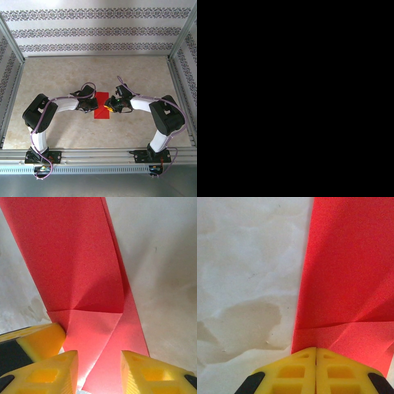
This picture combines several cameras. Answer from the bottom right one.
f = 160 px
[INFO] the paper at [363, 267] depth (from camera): 95 mm
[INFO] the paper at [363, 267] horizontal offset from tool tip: right by 27 mm
